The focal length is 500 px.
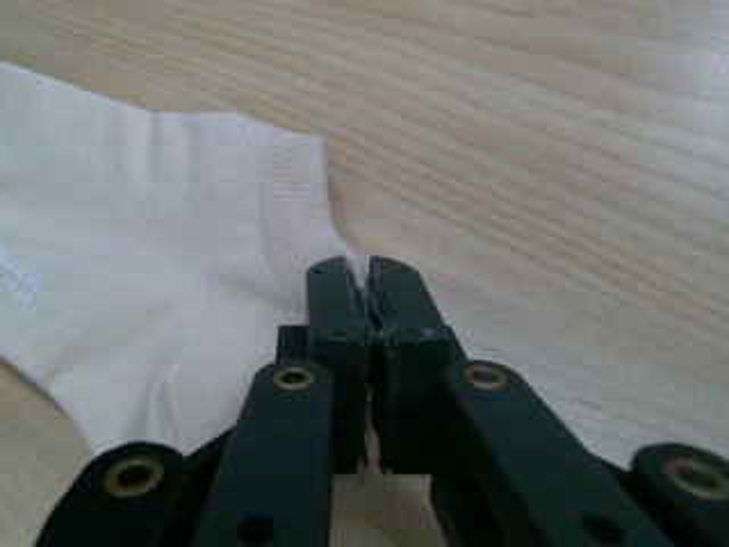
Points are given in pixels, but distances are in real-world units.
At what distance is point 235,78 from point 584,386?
0.14 metres

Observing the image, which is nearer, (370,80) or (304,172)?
(304,172)

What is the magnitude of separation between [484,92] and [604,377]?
0.290 feet

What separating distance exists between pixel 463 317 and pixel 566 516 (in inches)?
2.81

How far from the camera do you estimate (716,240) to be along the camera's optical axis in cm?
12.2

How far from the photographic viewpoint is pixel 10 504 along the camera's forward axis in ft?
0.35

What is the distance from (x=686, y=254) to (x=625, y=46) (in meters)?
0.07

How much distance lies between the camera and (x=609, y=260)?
122mm

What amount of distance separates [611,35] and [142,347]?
0.16 m

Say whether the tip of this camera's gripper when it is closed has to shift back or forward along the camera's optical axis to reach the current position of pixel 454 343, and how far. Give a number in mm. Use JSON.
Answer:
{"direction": "back", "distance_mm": 30}

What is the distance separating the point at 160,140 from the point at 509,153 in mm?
97

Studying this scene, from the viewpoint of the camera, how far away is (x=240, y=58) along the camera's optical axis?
173 millimetres

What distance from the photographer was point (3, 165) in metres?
0.15

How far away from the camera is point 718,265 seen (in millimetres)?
119

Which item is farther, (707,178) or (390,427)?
(707,178)

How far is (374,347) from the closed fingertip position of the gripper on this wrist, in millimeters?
28

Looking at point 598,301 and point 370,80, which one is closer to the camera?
point 598,301

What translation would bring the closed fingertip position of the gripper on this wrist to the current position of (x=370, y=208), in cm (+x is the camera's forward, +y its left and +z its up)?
(2.4, -0.3, 2.4)

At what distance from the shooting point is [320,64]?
166 mm

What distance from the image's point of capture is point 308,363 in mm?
73

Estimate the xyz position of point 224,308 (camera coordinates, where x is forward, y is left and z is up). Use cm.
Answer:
(10.4, 3.0, -0.8)

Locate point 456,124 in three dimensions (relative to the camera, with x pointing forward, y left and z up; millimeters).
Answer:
(147, -26, 43)

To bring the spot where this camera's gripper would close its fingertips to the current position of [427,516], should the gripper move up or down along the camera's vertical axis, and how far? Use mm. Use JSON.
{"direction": "down", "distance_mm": 42}

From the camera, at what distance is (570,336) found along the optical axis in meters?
0.12

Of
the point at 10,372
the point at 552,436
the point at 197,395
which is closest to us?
the point at 552,436

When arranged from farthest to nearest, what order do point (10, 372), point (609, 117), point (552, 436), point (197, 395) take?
point (609, 117) → point (10, 372) → point (197, 395) → point (552, 436)

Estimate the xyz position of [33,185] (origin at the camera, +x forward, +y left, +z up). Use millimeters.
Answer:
(141, 101, 27)
